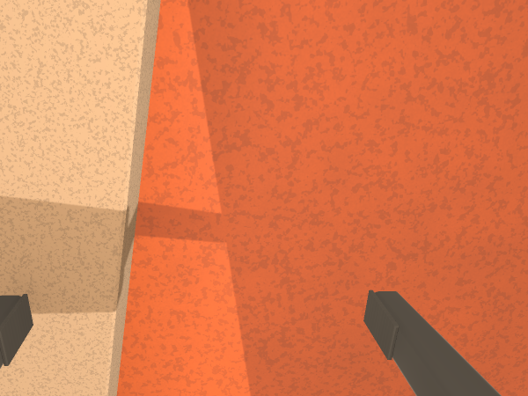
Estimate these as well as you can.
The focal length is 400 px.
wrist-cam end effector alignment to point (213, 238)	right 0.005 m and up 0.002 m
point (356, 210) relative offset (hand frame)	right 0.056 m, up 0.011 m and forward 0.040 m
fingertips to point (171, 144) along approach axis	0.040 m
